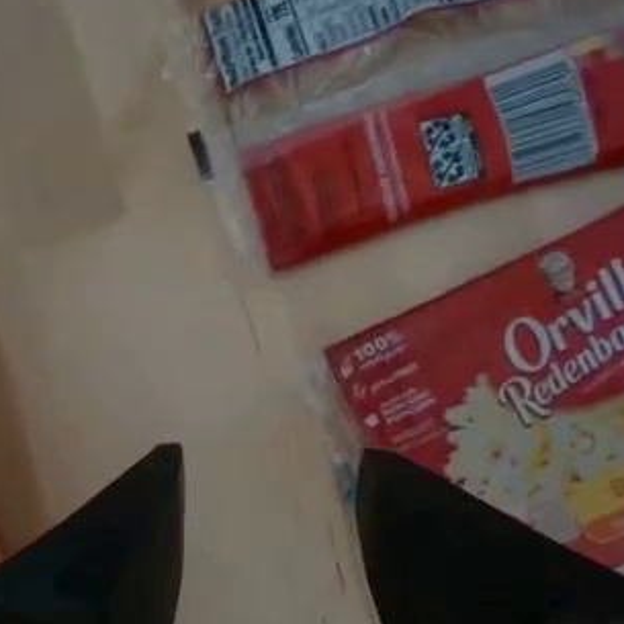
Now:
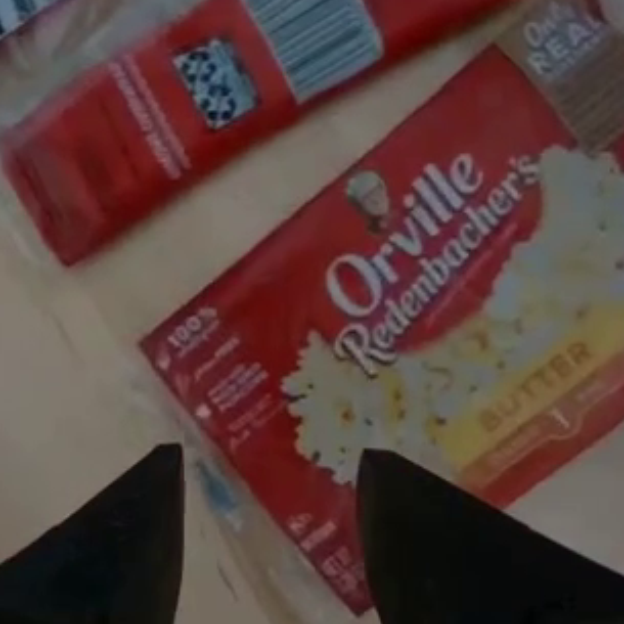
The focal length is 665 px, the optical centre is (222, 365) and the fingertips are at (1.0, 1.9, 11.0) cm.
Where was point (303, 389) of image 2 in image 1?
[463, 422]
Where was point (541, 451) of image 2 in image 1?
out of view
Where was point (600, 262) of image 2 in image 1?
out of view
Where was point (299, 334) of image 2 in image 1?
[470, 374]
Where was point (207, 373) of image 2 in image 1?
[382, 388]
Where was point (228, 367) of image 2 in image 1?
[402, 387]
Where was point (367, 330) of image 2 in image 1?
[530, 385]
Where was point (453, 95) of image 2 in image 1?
out of view
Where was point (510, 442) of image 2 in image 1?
out of view
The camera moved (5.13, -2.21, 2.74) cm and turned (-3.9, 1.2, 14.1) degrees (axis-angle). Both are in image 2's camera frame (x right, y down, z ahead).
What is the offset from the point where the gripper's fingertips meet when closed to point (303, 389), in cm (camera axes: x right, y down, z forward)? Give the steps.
Same point in image 1: (463, 422)
Lens distortion: small
Corrected for the turn = (463, 422) rotated by (3.9, -1.2, -14.1) degrees = (448, 319)
Parallax in x = 448 - 303 = 145 px
Pixels from centre = 448 - 222 = 226 px
Depth = (focal length * move right - pixels from centre * move ahead) / parallax = (665 * 5.13 - 226 * 2.74) / 145 = (3411.45 - 619.24) / 145 = 2792.21 / 145 = 19.3 cm
Right of the camera = (x - centre x) * depth / focal length = (303 - 222) * 19.3 / 665 = 2.4 cm
Down from the camera = (y - centre y) * depth / focal length = (389 - 365) * 19.3 / 665 = 0.7 cm
Offset = (right, down, depth) - fingertips = (2.4, 0.7, 19.3) - (1.0, 1.9, 11.0) = (1.4, -1.2, 8.3) cm
Between the fingers? no
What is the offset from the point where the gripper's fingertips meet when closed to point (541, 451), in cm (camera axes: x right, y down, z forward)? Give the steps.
Same point in image 1: out of view, so can't triangulate
Depth: about 18.3 cm
Right of the camera = (x - centre x) * depth / focal length = (541 - 222) * 18.3 / 665 = 8.8 cm
Down from the camera = (y - centre y) * depth / focal length = (451 - 365) * 18.3 / 665 = 2.4 cm
Offset = (right, down, depth) - fingertips = (8.8, 2.4, 18.3) - (1.0, 1.9, 11.0) = (7.8, 0.5, 7.3) cm
Between the fingers? no
